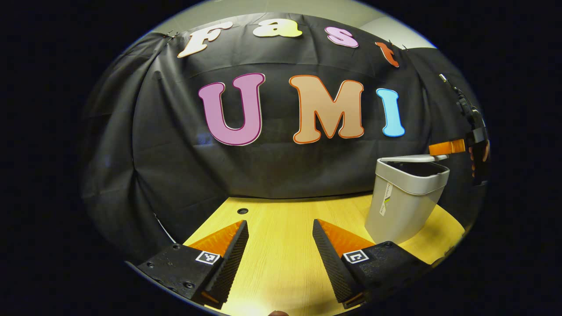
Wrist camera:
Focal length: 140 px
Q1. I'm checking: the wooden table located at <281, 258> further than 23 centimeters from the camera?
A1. yes

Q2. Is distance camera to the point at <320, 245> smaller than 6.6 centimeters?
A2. no

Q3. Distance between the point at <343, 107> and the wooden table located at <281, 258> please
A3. approximately 61.2 centimeters

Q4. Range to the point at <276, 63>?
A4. approximately 41.8 centimeters

